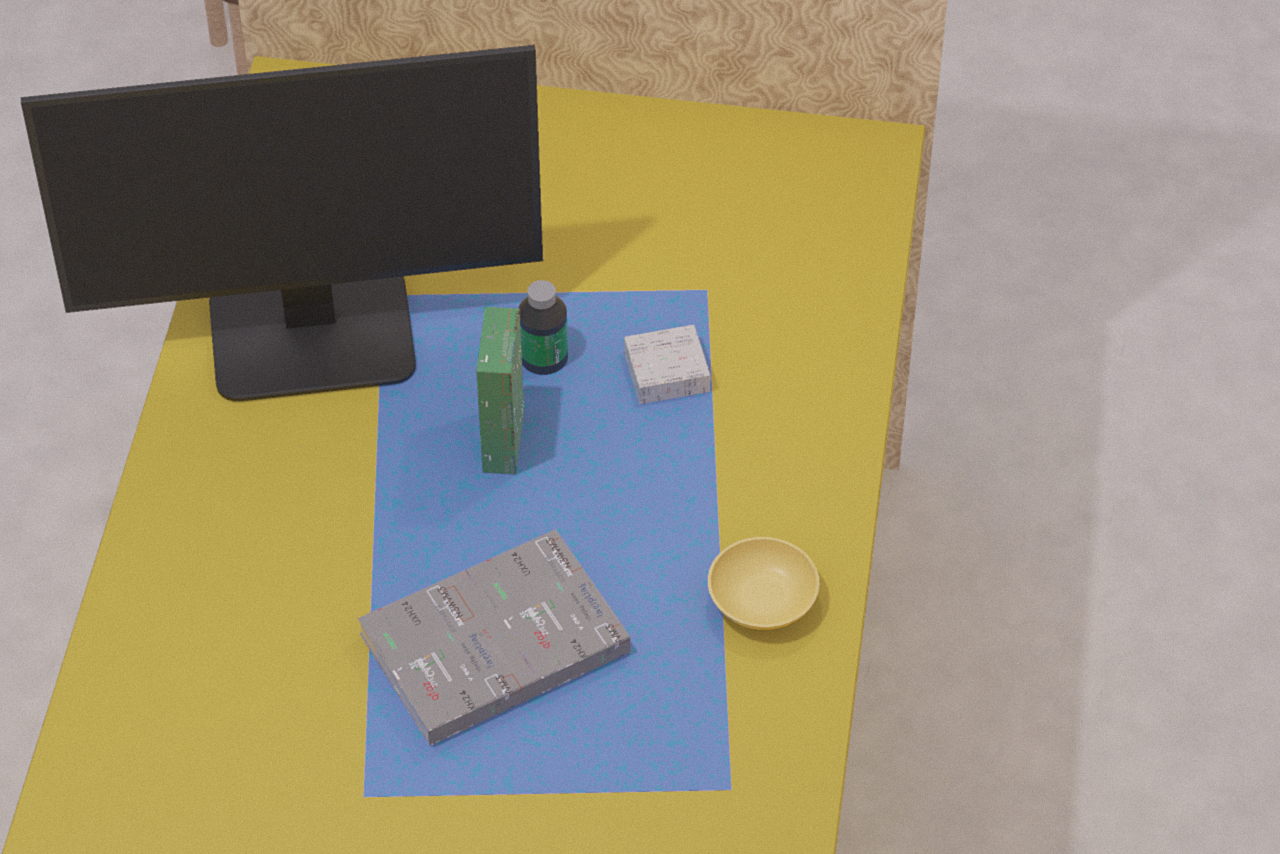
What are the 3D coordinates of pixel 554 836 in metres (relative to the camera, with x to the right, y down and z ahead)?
(-0.084, 0.402, 3.102)

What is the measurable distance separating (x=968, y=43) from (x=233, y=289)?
166.2cm

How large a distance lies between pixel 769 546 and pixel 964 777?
741 millimetres

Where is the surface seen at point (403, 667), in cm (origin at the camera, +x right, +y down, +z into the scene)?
(-23.9, 24.3, 319.5)

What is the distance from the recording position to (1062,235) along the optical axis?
4.49 meters

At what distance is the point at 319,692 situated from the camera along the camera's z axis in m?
3.21

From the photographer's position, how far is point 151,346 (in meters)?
4.36

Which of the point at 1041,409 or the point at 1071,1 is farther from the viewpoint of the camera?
the point at 1071,1

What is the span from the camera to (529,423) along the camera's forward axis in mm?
3431

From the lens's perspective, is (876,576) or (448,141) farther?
(876,576)

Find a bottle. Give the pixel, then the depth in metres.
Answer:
[543,330], 3.416 metres

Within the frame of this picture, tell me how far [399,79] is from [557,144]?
1.642 ft

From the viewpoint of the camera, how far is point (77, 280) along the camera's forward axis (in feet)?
11.09

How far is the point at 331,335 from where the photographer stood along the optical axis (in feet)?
11.47

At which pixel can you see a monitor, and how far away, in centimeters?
(293,204), 333.8 centimeters

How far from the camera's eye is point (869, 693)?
3996 mm

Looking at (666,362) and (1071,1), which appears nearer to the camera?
(666,362)

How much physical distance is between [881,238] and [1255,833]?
0.90 metres

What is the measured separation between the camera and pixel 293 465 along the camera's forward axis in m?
3.40
